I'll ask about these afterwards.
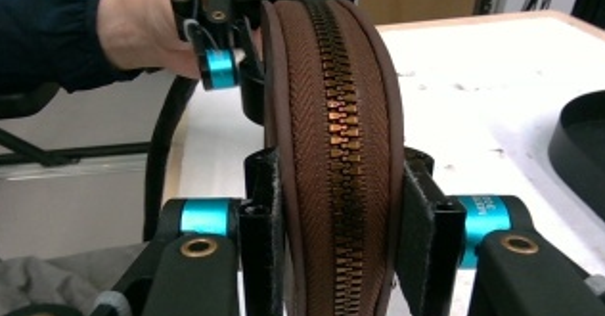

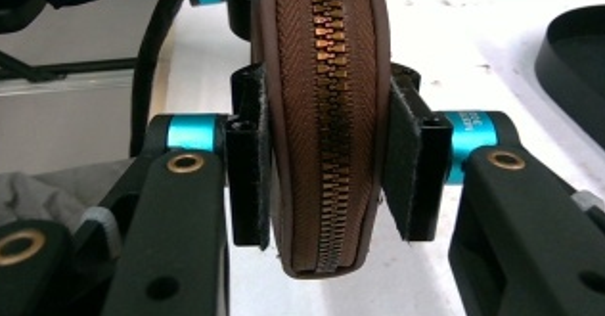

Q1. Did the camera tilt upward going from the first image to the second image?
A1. no

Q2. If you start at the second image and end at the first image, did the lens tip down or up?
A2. up

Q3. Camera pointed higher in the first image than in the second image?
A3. yes

